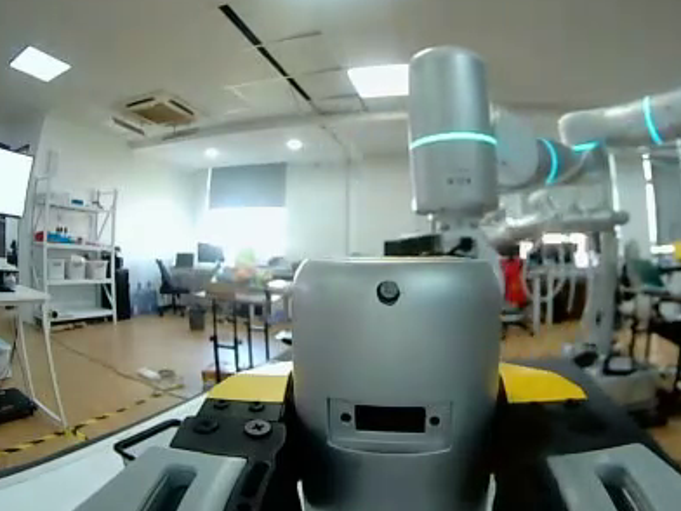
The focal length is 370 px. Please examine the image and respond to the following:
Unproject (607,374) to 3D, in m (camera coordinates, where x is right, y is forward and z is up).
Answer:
(1.399, 1.548, -0.712)

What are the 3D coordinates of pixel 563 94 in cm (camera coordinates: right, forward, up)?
(226.7, 301.0, 163.1)

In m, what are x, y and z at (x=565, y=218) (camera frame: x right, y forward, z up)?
(1.176, 1.671, 0.174)

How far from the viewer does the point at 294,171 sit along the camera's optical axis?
5.285 metres

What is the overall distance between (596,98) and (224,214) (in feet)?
17.212

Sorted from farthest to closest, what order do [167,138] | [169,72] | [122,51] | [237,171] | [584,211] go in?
[237,171]
[167,138]
[169,72]
[122,51]
[584,211]

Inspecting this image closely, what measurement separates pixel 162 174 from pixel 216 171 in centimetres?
91.7

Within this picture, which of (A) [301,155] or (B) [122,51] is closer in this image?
(B) [122,51]

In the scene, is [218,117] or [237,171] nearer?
[218,117]

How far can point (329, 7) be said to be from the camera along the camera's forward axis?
208.6 centimetres

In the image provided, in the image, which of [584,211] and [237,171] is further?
[237,171]

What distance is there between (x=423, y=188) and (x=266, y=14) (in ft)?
8.141

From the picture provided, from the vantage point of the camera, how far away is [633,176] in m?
3.817

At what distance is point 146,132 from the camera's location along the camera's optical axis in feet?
14.645

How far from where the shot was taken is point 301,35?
8.039 feet

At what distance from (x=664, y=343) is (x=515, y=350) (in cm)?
146.1

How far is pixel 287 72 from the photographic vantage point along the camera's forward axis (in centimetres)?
305.0

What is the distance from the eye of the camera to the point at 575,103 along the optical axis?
3160 millimetres

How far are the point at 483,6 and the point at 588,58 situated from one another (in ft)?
3.956

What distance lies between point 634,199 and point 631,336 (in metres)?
3.083

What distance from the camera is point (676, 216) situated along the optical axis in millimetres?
3245

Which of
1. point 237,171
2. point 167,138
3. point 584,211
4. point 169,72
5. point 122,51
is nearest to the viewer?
point 584,211

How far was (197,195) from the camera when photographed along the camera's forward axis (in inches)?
231.64
